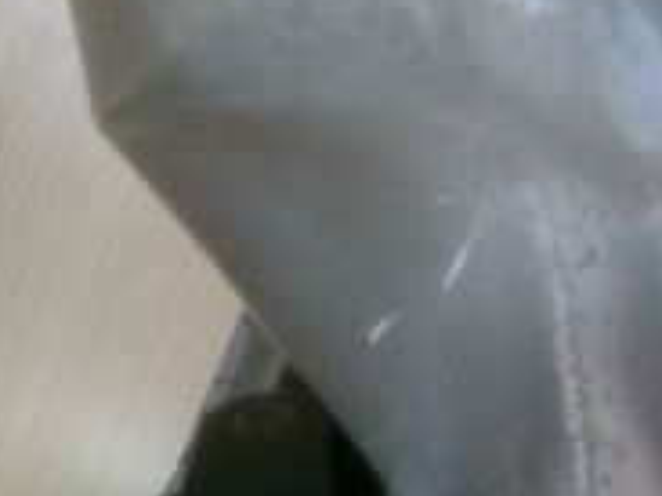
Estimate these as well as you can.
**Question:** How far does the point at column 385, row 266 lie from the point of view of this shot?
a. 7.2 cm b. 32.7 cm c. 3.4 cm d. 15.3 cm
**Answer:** a

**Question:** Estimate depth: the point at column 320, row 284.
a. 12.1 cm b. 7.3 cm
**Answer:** b

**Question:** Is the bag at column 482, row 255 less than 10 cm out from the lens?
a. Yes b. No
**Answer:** a

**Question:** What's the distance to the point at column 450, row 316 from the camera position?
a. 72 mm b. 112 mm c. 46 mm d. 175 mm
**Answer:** a

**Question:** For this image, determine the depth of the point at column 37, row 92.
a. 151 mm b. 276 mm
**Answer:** b

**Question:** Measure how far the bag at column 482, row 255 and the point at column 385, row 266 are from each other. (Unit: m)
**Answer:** 0.009 m

